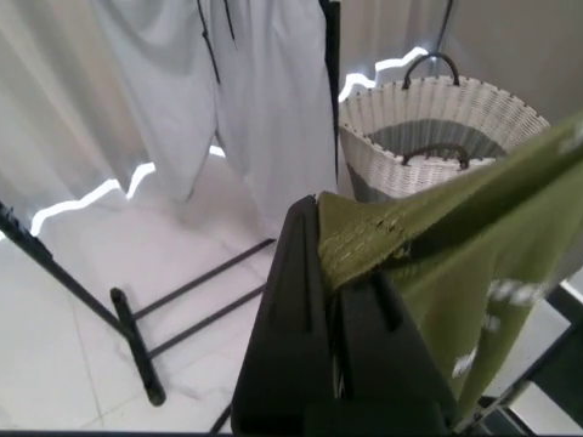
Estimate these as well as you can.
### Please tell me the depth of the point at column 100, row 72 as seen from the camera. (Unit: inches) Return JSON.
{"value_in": 49.8}

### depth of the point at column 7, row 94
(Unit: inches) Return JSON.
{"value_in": 45.5}

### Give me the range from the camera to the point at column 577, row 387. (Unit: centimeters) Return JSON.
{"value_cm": 53.1}

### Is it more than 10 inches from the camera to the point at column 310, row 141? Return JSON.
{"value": true}

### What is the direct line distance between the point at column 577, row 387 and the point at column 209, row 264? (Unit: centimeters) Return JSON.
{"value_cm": 101.2}

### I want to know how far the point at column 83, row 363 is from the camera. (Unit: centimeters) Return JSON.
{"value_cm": 111.2}

